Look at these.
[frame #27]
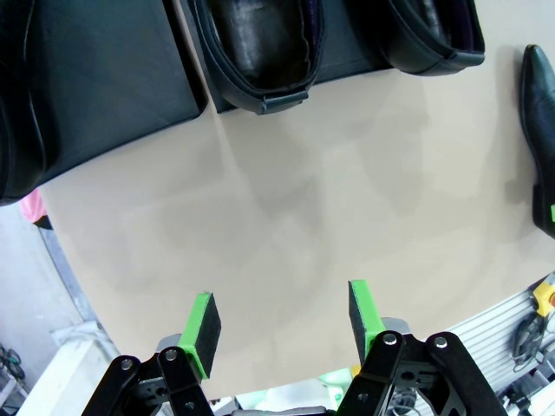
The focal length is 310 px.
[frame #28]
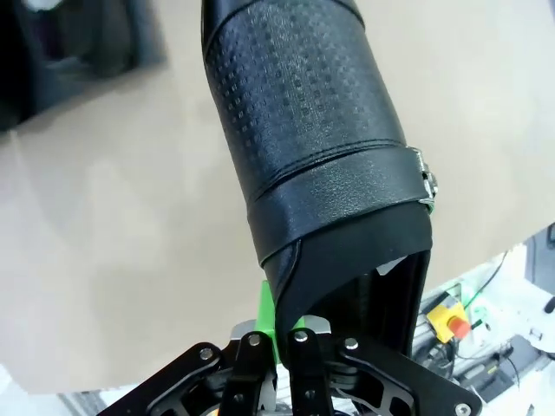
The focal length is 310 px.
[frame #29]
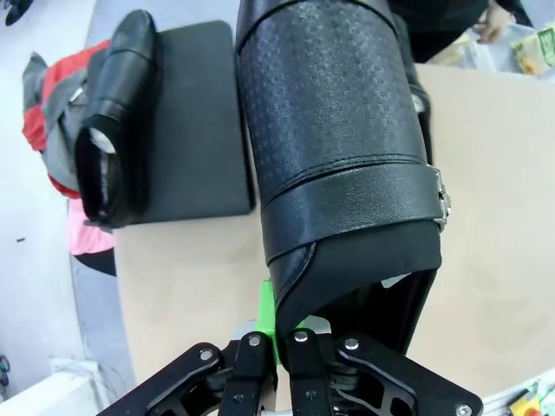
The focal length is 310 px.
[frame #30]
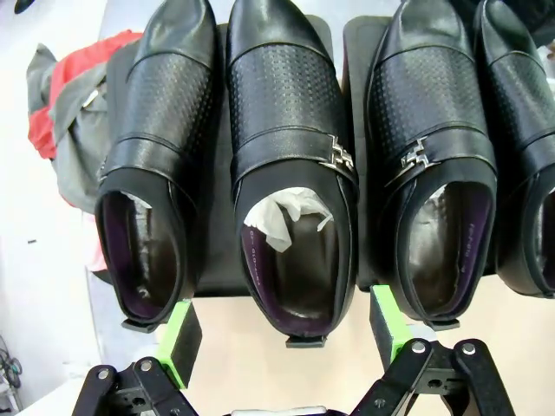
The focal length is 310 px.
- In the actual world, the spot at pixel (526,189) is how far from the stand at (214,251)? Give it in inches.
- Approximately 10.9 in.
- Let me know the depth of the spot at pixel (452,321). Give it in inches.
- Approximately 7.5 in.
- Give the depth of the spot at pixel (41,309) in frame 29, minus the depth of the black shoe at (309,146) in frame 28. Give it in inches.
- 53.3 in.
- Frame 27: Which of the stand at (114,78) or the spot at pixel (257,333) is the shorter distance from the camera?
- The stand at (114,78).
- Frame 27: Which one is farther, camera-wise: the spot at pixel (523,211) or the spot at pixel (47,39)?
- The spot at pixel (523,211).
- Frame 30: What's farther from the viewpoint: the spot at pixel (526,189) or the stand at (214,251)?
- The stand at (214,251).
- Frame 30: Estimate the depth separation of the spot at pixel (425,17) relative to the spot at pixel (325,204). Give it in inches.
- Approximately 1.0 in.
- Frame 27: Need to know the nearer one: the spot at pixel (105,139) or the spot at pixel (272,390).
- The spot at pixel (105,139).
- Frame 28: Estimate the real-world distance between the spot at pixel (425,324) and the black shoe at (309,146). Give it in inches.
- Approximately 26.3 in.
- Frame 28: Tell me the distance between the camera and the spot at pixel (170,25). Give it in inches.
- Approximately 11.6 in.
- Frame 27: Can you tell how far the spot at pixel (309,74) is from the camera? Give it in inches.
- Approximately 6.1 in.
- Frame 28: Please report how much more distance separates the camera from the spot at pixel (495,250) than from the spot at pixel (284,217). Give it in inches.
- Approximately 13.6 in.
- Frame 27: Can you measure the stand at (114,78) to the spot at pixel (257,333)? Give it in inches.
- Approximately 12.9 in.
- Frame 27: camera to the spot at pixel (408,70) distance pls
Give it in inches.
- Approximately 7.9 in.
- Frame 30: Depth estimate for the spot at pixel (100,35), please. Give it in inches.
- Approximately 56.9 in.
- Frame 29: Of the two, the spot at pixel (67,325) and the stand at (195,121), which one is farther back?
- The spot at pixel (67,325).
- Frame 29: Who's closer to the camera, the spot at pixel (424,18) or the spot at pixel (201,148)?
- The spot at pixel (201,148).
